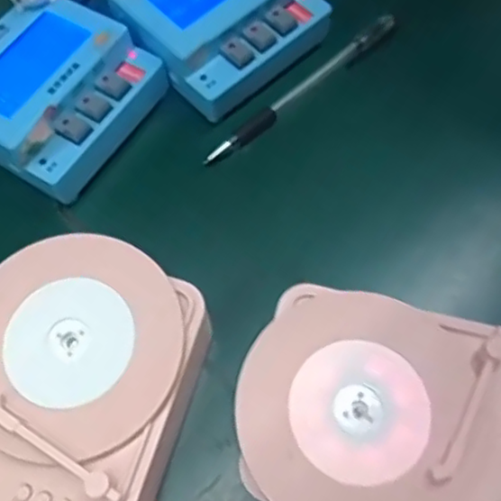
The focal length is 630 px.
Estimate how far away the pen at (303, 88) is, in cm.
39.4
